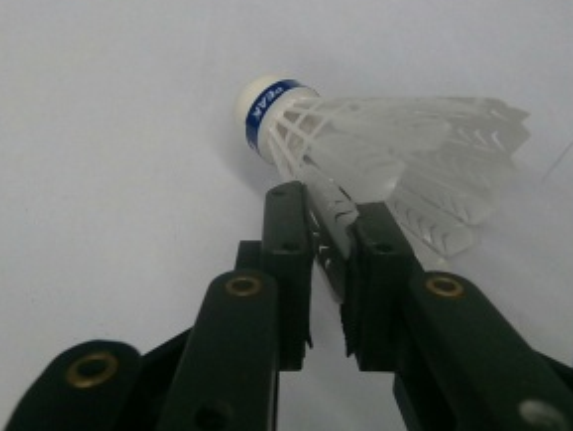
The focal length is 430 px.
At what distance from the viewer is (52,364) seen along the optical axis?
0.192 ft

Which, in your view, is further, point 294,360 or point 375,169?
point 375,169

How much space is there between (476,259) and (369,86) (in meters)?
0.069

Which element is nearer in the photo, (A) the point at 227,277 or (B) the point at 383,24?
(A) the point at 227,277

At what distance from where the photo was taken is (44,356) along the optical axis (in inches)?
5.41

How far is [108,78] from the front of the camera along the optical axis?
169mm

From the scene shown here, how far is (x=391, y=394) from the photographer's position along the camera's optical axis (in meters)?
0.119

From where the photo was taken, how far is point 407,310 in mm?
71

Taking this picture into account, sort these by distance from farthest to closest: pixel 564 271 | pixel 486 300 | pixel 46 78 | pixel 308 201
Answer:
pixel 46 78 → pixel 564 271 → pixel 308 201 → pixel 486 300

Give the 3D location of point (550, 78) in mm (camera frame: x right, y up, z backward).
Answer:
(88, 46, -142)

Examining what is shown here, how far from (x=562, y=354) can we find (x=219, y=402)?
10.7 cm

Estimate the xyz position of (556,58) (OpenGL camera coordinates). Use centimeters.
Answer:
(9.1, 5.3, -14.4)

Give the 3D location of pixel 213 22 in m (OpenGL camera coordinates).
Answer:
(-0.029, 0.077, -0.170)

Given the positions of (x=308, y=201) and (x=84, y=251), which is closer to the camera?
(x=308, y=201)

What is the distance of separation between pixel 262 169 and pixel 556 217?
9.2 cm

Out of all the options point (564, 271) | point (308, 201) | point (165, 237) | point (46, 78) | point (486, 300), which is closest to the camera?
point (486, 300)

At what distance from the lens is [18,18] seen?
18.7 centimetres

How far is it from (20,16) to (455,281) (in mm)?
210

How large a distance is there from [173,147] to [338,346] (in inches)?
3.47

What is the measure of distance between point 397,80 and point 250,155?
58mm

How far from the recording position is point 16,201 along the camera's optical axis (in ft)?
0.515

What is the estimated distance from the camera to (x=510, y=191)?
12.8 cm

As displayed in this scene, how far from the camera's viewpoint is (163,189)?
15.0 cm
